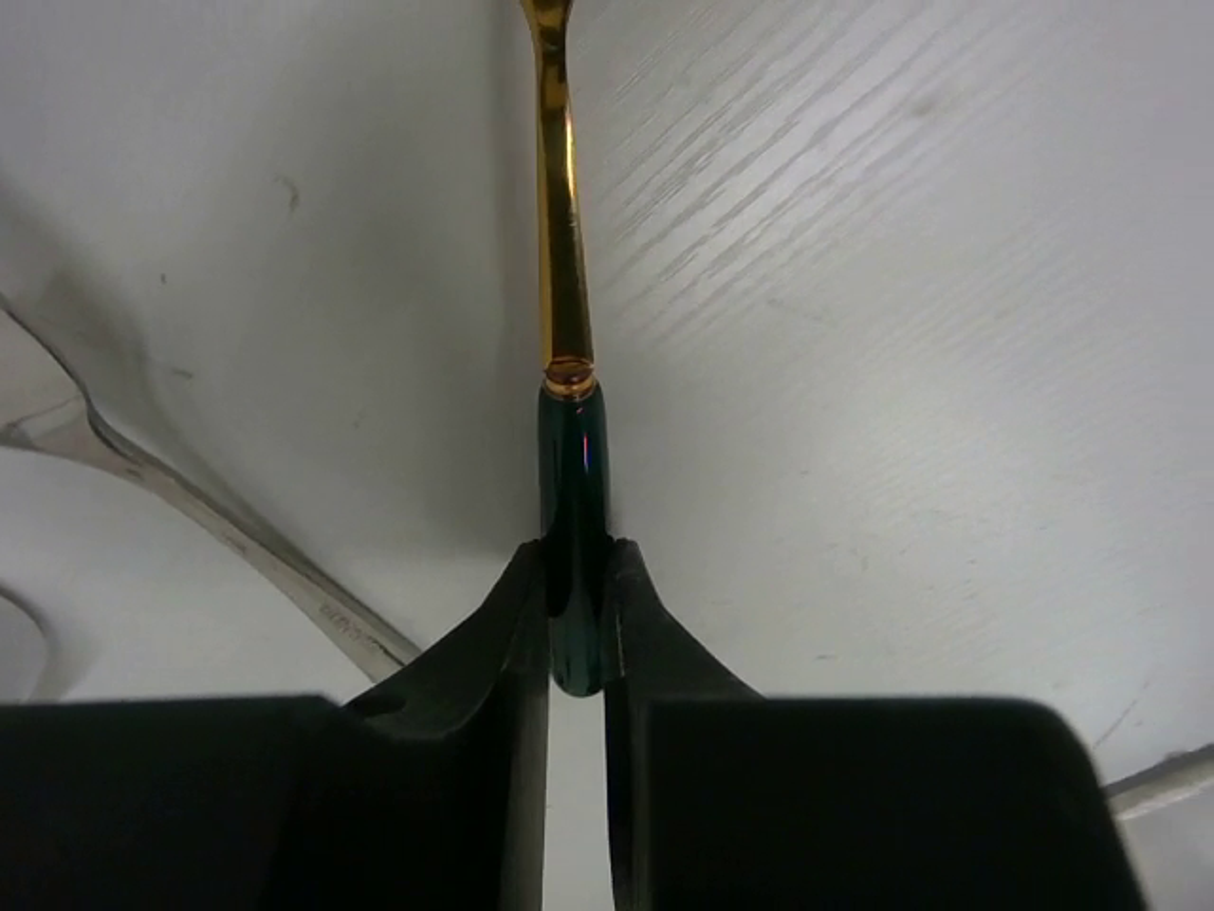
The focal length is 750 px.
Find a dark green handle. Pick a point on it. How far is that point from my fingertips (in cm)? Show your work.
Where the fingertips would meet: at (584, 558), depth ≈ 14.9 cm
Dark green handle: at (575, 488), depth ≈ 13.0 cm
Forward = object depth - fingertip depth = 13.0 - 14.9 = -1.9 cm
Right of the fingertips ≈ -0.1 cm
Down from the fingertips ≈ -1.4 cm
Total distance = √(forward² + right² + down²) = √((-1.9)² + (-0.1)² + (-1.4)²) = 2.4 cm
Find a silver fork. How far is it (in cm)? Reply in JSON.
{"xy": [48, 416], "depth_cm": 12.1}
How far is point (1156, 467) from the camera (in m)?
0.164
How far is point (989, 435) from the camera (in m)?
0.151
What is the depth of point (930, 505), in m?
0.162
